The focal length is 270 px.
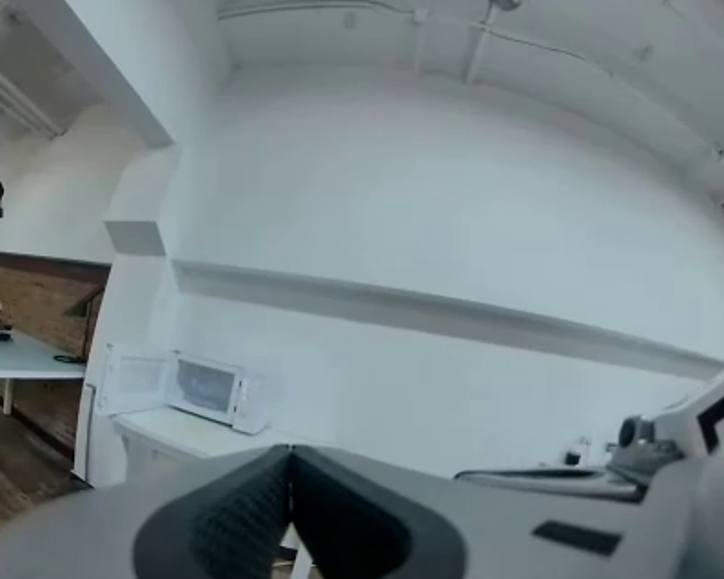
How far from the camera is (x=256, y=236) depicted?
1293 millimetres

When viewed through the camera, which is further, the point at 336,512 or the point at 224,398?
the point at 224,398

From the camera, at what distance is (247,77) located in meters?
1.619

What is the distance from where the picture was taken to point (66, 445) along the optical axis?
0.980m

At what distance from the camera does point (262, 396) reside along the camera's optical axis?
951mm

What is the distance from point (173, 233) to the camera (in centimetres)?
123.3

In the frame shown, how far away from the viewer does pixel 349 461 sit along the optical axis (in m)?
0.090

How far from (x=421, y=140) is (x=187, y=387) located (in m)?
1.801

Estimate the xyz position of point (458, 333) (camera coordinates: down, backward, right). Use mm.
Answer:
(220, -1432, 505)

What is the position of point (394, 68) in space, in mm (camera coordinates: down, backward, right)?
(-1555, -1707, 302)

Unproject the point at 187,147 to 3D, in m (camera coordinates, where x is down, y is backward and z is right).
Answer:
(-0.840, -1.263, -0.940)

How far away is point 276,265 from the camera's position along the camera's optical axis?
1.262 m

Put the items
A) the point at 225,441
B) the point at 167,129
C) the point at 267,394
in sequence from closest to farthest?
the point at 225,441 → the point at 267,394 → the point at 167,129

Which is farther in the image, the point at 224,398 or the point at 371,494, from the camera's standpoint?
the point at 224,398

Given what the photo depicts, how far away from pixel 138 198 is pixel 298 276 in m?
0.984

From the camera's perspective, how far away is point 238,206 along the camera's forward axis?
1.331 metres

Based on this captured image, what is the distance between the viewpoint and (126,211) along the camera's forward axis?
1096 millimetres

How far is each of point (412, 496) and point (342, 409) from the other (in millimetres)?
1314

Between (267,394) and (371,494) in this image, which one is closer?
(371,494)

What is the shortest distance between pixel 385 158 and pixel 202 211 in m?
1.047

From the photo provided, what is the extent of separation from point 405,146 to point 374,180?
309mm

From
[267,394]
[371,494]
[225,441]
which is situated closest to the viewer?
[371,494]

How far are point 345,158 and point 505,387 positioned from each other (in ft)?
4.852
